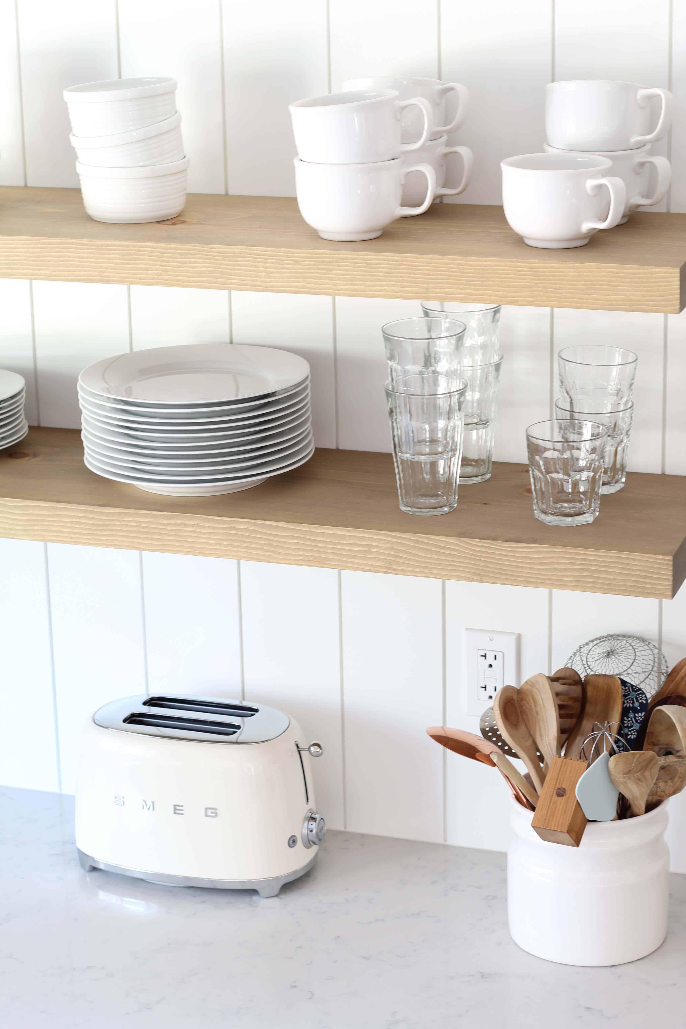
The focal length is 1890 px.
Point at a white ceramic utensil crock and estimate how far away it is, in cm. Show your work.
Pixel: (589, 891)
Edges: (507, 901), (668, 879)
Span in the image = sqrt((668 - 507)^2 + (901 - 879)^2) = 162 px
Physical span: about 18.3 cm
Distance from the camera = focal length * physical span / span in the image = 1890 * 18.3 / 162 = 213.5 cm
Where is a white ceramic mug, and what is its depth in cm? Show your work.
Pixel: (355, 127)
Edges: (293, 132), (431, 120)
Span in the image = sqrt((431 - 293)^2 + (132 - 120)^2) = 139 px
Physical span: about 14.1 cm
Distance from the camera = focal length * physical span / span in the image = 1890 * 14.1 / 139 = 191.7 cm
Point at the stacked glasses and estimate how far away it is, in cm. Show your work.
Pixel: (425, 409)
Edges: (425, 317), (429, 513)
Span in the image = sqrt((429 - 425)^2 + (513 - 317)^2) = 196 px
Physical span: about 21.3 cm
Distance from the camera = focal length * physical span / span in the image = 1890 * 21.3 / 196 = 205.4 cm
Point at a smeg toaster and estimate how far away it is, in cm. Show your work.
Pixel: (197, 792)
Edges: (78, 774), (323, 819)
Span in the image = sqrt((323 - 78)^2 + (819 - 774)^2) = 249 px
Physical span: about 30.2 cm
Distance from the camera = focal length * physical span / span in the image = 1890 * 30.2 / 249 = 229.2 cm
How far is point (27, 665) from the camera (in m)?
2.549
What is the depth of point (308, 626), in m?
2.386
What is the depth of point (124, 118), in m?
2.034
